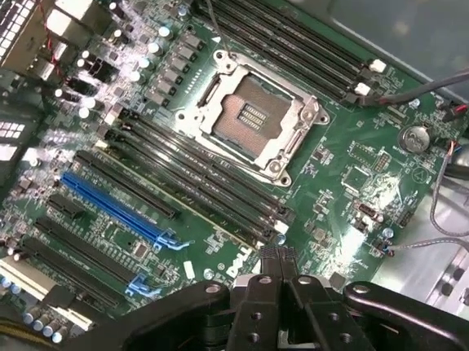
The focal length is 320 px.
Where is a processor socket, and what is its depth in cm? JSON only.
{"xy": [253, 118], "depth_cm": 24.7}
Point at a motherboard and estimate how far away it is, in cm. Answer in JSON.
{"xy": [196, 143], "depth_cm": 24.9}
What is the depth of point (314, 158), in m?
0.247
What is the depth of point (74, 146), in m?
0.254
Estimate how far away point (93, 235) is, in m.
0.253
